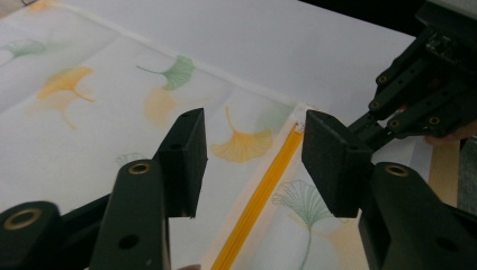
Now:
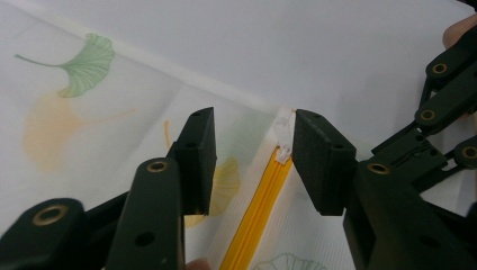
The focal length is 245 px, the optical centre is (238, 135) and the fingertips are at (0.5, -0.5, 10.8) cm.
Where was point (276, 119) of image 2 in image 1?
[296, 108]
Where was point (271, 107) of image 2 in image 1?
[292, 102]
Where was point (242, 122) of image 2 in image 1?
[273, 109]
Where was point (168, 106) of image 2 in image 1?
[228, 98]
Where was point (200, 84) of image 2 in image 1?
[247, 87]
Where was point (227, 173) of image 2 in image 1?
[264, 136]
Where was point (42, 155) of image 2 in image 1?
[156, 118]
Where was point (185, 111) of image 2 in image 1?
[238, 102]
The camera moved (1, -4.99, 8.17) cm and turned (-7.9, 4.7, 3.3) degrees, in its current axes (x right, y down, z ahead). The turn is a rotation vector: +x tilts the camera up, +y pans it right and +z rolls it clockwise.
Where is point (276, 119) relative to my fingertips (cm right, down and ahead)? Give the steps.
Same point in image 1: (296, 108)
Lens distortion: small
Without the rotation = (296, 108) rotated by (7.9, -4.7, -3.3) degrees = (274, 71)
Shift in y = 71 − 119 = -48 px
Pixels from centre = 71 − 135 = -64 px
Depth = (focal length × move down − pixels from centre × move ahead) / shift = (245 × (-4.99) − (-64) × 8.17) / (-48) = (-1222.55 − (-522.88)) / (-48) = -699.67 / (-48) = 14.6 cm
Right of the camera = (x − centre x) × depth / focal length = (276 − 238) × 14.6 / 245 = 2.3 cm
Down from the camera = (y − centre y) × depth / focal length = (119 − 135) × 14.6 / 245 = -1.0 cm
From the fingertips = (right, down, depth) − fingertips = (2.3, -1.0, 14.6) − (0.5, -0.5, 10.8) = (1.8, -0.5, 3.8) cm
Is that point where the fingertips would close? no
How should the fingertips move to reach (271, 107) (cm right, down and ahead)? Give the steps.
Same point in image 1: (292, 102)
Lens distortion: small
Without the rotation = (292, 102) rotated by (7.9, -4.7, -3.3) degrees = (270, 65)
Shift in y = 65 − 107 = -42 px
Pixels from centre = 65 − 135 = -70 px
Depth = (focal length × move down − pixels from centre × move ahead) / shift = (245 × (-4.99) − (-70) × 8.17) / (-42) = (-1222.55 − (-571.9)) / (-42) = -650.65 / (-42) = 15.5 cm
Right of the camera = (x − centre x) × depth / focal length = (271 − 238) × 15.5 / 245 = 2.1 cm
Down from the camera = (y − centre y) × depth / focal length = (107 − 135) × 15.5 / 245 = -1.8 cm
From the fingertips = (right, down, depth) − fingertips = (2.1, -1.8, 15.5) − (0.5, -0.5, 10.8) = (1.6, -1.3, 4.7) cm
Is that point where the fingertips would close? no
